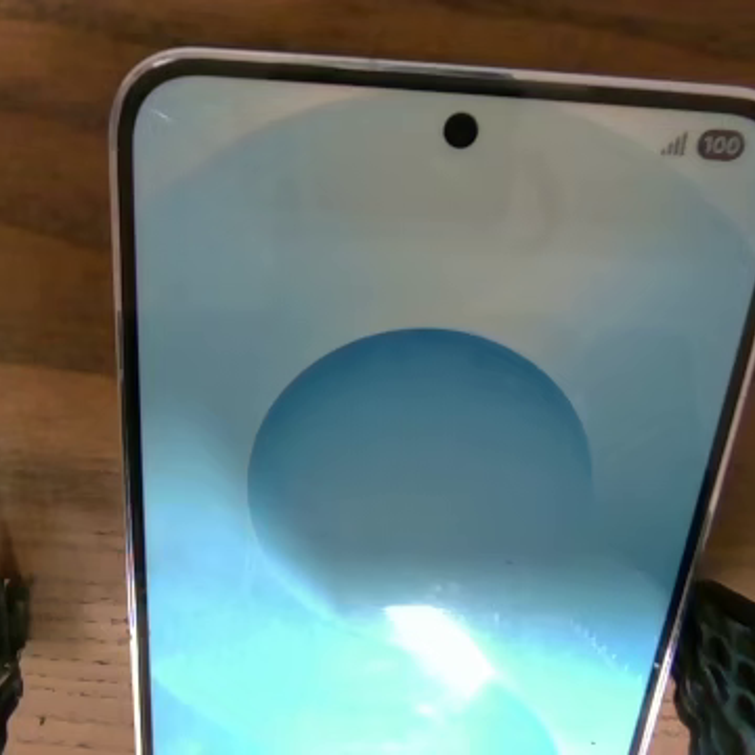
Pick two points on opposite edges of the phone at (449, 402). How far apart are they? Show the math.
Real span ≈ 7.4 cm
Edge pixels: (122, 402), (739, 402)
Span in the image = 739 − 122 = 617 px
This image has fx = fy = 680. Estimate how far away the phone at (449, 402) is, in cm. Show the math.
Distance from the camera = focal length × real span ÷ span in the image = 680 × 7.4 ÷ 617 = 8.2 cm
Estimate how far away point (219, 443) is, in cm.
8.2
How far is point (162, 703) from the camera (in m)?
0.095
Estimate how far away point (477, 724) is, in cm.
9.6
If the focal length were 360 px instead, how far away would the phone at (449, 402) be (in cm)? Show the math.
Distance from the camera = focal length × real span ÷ span in the image = 360 × 7.4 ÷ 617 = 4.3 cm
